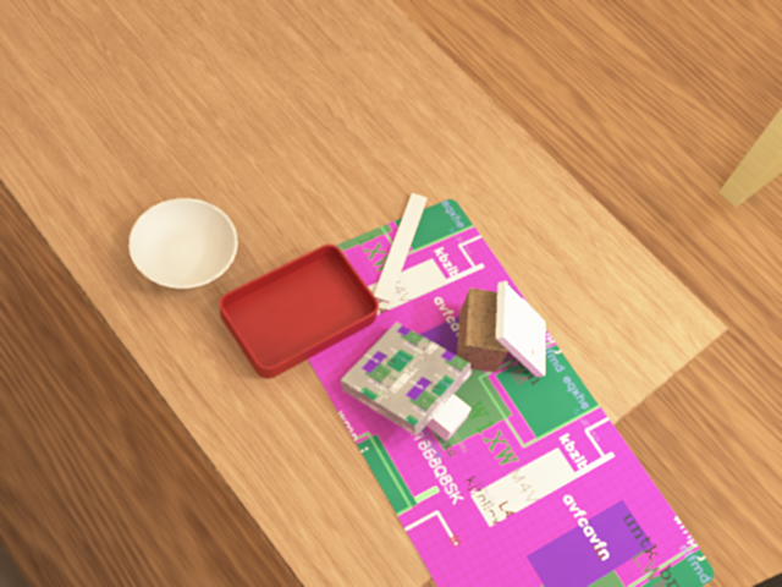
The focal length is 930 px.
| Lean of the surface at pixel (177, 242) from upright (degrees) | 90 |
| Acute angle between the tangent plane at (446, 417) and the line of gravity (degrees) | 89 |
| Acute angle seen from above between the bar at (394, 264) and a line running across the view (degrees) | 73 |
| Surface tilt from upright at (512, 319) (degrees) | 41 |
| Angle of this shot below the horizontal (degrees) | 59 |
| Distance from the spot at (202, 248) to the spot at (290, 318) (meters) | 0.15 |
